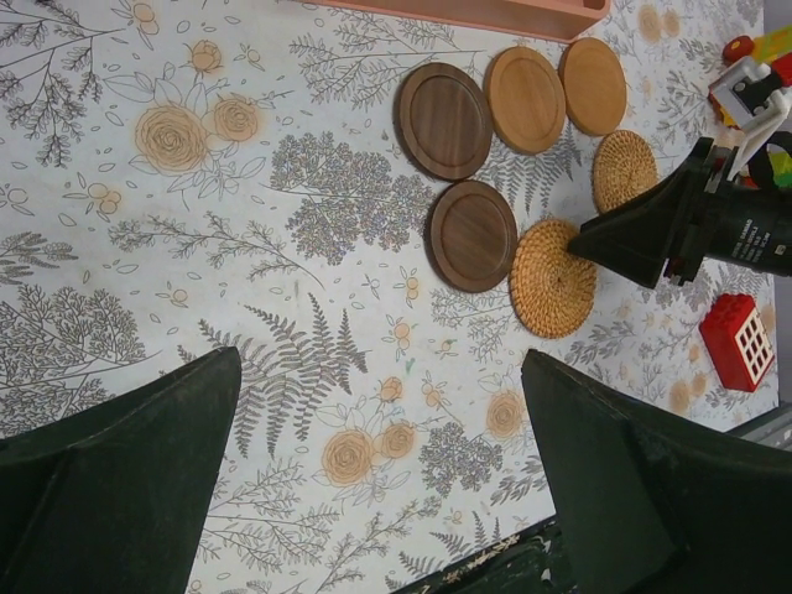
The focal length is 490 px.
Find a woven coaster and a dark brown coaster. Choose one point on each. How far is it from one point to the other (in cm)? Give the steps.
Woven coaster: pixel (551, 281), depth ≈ 43.3 cm
Dark brown coaster: pixel (443, 124), depth ≈ 37.2 cm
Difference across the image ≈ 15.7 cm
Depth difference = 43.3 - 37.2 = 6.1 cm
Distance = √(difference across the image² + depth difference²) = √(15.7² + 6.1²) = 16.8 cm
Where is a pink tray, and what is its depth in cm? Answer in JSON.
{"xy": [548, 19], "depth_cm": 39.9}
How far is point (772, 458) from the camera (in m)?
0.069
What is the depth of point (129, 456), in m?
0.086
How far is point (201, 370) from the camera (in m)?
0.120
